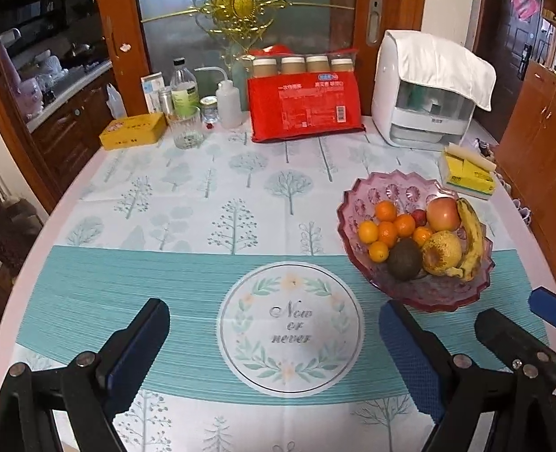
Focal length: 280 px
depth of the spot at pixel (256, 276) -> Somewhere near 41.4 cm.
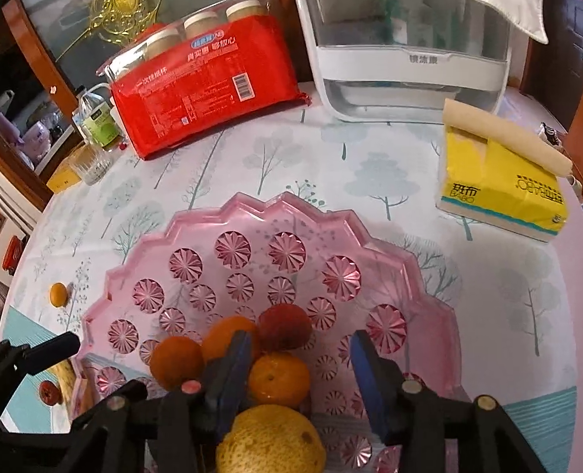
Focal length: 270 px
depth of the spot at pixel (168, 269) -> Somewhere near 19.7 cm.
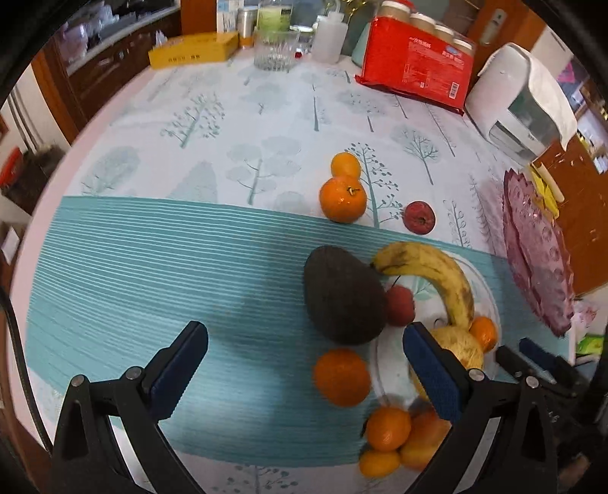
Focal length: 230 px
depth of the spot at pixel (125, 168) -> Somewhere near 20.6 cm.
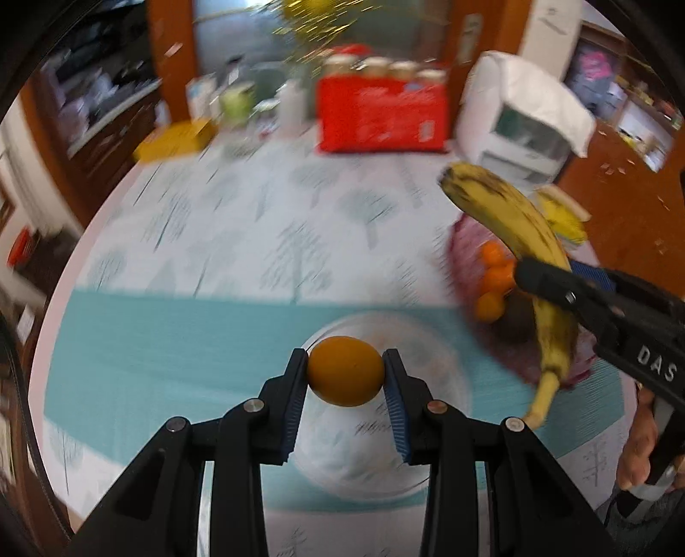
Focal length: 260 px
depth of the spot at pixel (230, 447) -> Somewhere near 5.6 cm.
